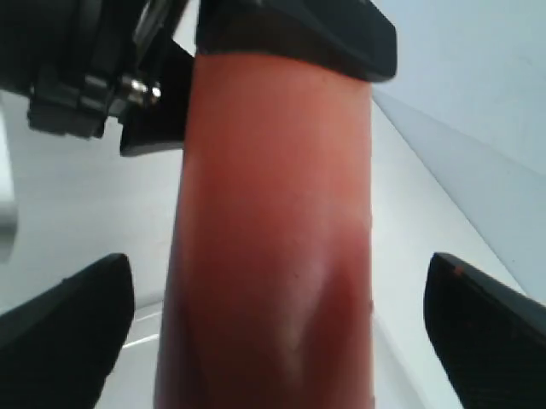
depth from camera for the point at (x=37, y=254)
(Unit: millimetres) 264 millimetres
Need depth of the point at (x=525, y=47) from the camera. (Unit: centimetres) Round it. 40 centimetres
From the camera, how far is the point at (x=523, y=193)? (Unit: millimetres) 433 millimetres
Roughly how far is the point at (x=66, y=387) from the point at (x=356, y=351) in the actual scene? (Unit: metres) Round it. 0.07 metres
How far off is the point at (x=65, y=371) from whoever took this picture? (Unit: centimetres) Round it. 9 centimetres
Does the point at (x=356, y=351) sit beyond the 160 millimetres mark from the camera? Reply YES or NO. NO
